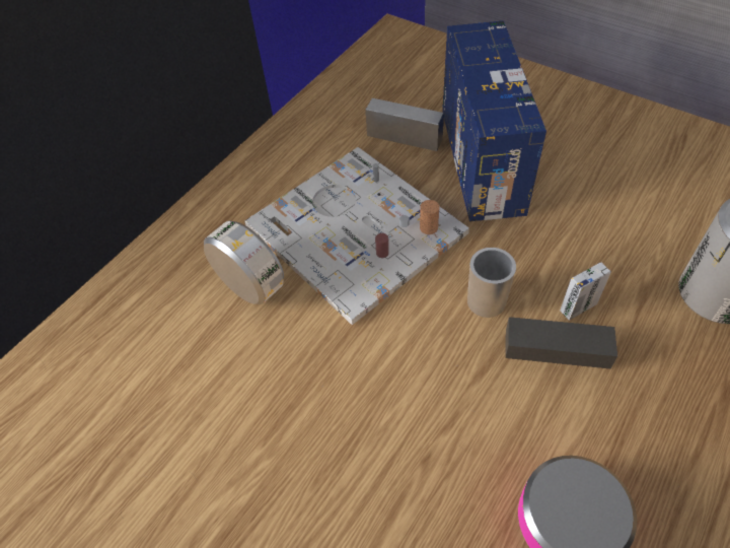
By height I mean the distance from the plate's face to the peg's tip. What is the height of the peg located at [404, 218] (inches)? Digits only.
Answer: 0.3
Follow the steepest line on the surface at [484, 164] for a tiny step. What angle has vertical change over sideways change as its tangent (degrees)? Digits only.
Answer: 90
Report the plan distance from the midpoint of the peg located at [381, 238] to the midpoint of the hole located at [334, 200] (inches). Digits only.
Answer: 3.8
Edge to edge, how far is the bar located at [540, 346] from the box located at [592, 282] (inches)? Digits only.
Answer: 0.7
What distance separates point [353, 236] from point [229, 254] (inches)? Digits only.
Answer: 6.0
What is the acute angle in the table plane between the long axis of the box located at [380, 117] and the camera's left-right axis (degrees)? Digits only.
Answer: 21
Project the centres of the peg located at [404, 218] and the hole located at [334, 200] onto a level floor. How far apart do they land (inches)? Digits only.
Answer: 3.5
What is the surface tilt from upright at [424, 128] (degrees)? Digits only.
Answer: 0
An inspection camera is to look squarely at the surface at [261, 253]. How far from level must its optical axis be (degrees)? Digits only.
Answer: 49
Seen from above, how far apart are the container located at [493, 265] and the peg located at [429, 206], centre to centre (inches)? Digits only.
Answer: 4.2
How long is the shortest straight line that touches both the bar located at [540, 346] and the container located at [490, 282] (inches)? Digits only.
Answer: 0.7
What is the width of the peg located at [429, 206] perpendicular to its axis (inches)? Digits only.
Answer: 0.8
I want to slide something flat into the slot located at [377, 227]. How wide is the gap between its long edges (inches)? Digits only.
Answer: 0.4
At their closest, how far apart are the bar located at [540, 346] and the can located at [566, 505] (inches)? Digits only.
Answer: 4.0
